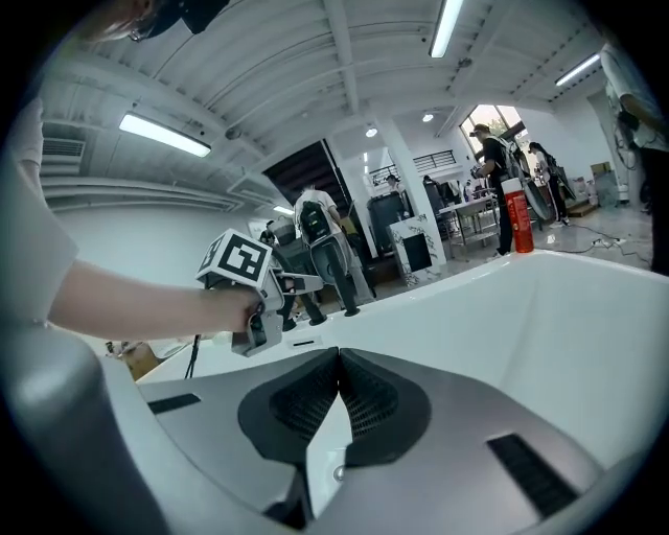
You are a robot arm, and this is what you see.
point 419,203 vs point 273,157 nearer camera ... Point 419,203.
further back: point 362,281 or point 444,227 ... Point 444,227.
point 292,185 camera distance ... 14 ft.
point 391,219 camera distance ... 11 ft.
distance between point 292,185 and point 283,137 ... 5 ft.
